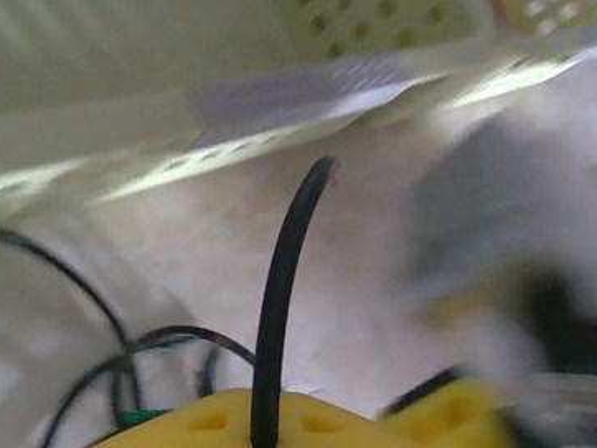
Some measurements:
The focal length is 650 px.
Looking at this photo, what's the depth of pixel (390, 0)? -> 0.258 meters
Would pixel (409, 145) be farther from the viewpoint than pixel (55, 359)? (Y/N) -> Y
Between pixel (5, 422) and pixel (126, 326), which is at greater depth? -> Pixel (126, 326)
